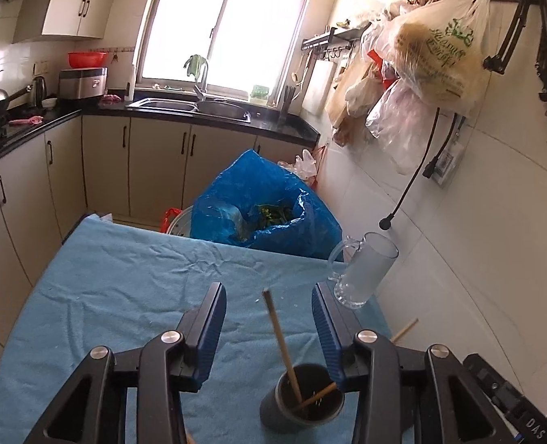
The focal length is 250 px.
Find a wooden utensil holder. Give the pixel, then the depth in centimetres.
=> wooden utensil holder not visible
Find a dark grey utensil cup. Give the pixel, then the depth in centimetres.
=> [301, 404], 24.7 cm
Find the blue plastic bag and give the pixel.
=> [264, 201]
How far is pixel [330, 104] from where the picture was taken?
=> 102.7 cm
